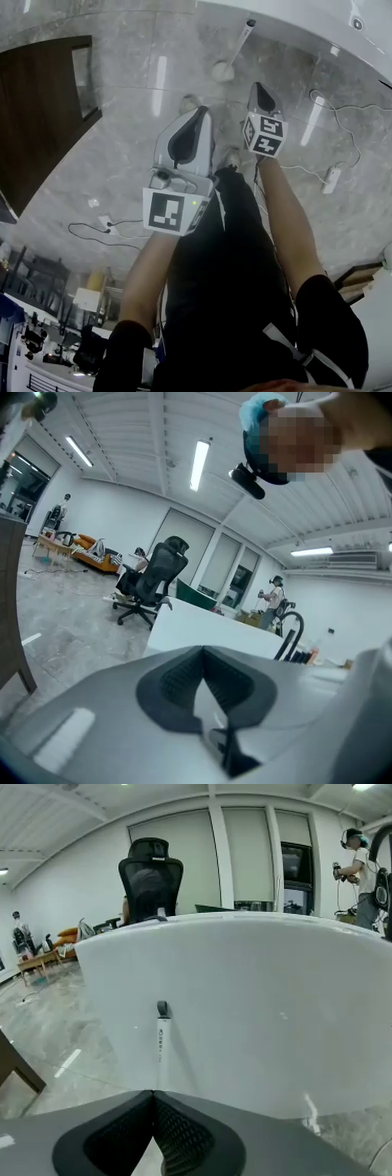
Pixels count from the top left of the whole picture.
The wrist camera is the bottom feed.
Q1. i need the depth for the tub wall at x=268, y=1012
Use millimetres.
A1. The tub wall at x=268, y=1012 sits about 234mm away.

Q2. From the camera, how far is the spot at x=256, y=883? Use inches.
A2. Close to 109.6in.

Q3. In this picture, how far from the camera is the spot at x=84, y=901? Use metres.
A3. Around 2.874m.

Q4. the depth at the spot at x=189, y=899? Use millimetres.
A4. Its depth is about 2975mm.

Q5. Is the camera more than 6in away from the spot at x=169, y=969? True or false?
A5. true

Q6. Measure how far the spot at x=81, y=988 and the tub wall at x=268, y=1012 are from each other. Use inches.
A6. My estimate is 70.1in.

